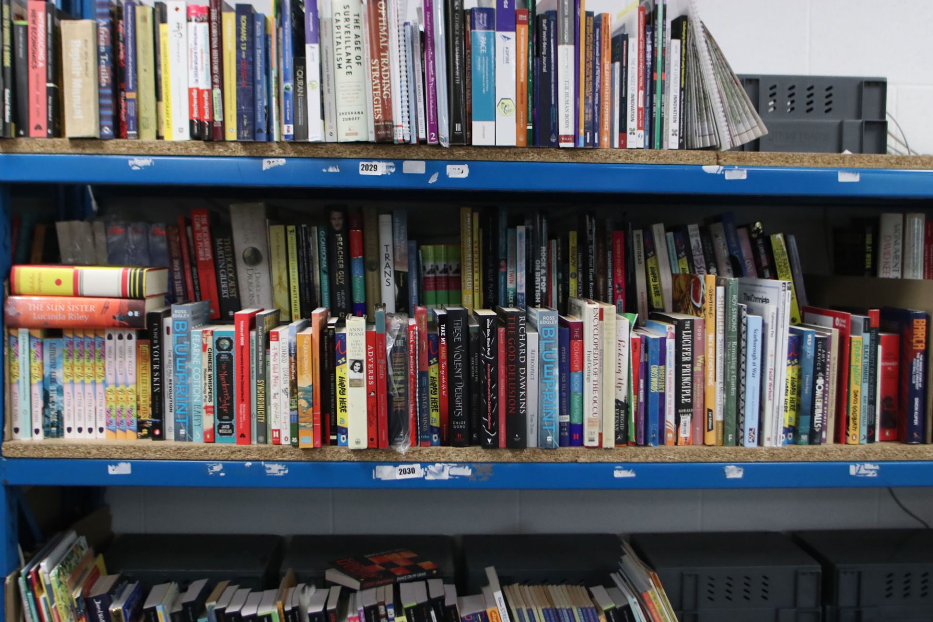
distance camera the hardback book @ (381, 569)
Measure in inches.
53 in
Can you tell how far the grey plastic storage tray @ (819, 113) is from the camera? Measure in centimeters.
135 cm
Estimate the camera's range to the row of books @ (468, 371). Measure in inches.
46 in
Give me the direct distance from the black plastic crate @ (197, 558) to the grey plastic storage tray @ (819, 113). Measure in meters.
1.45 m
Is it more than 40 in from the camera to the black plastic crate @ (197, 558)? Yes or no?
yes
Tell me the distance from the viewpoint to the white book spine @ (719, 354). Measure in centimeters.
119 cm
